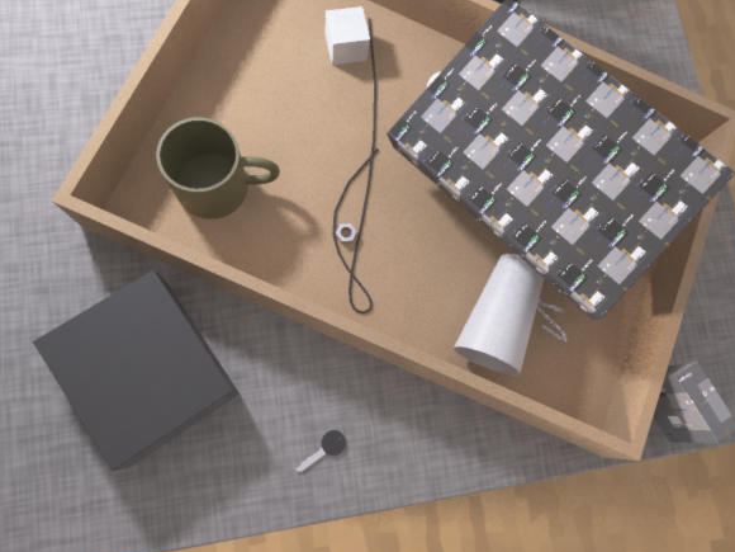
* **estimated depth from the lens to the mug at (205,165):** 68 centimetres
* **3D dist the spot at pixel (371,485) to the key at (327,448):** 6 centimetres
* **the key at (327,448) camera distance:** 62 centimetres
